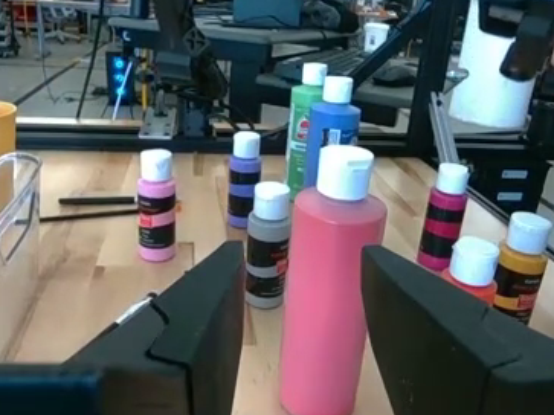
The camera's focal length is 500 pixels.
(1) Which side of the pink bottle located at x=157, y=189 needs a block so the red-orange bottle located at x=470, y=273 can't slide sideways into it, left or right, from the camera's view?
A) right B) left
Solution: A
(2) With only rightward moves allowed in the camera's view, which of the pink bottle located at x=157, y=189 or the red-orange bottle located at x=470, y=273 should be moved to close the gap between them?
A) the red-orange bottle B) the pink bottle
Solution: B
